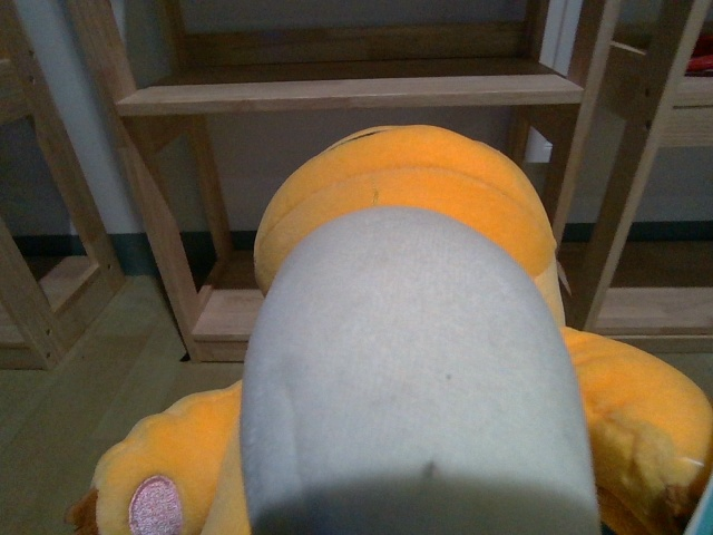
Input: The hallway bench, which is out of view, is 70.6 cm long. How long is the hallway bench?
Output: The hallway bench is 70.6 cm long.
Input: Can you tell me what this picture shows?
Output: A plush toy sits in front of wooden shelves, with a smooth, rounded grey object in the foreground partly blocking the view of it.
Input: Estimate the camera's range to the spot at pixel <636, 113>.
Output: Around 57.5 centimetres.
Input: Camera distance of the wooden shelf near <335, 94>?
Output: Around 55.6 centimetres.
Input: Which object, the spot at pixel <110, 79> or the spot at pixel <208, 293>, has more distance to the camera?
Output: The spot at pixel <208, 293>.
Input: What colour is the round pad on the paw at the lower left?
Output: Pink
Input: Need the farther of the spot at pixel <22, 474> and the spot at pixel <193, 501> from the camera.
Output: The spot at pixel <22, 474>.
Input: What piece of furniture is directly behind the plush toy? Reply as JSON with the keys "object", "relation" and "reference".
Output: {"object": "wooden shelving unit", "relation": "behind", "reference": "plush toy"}
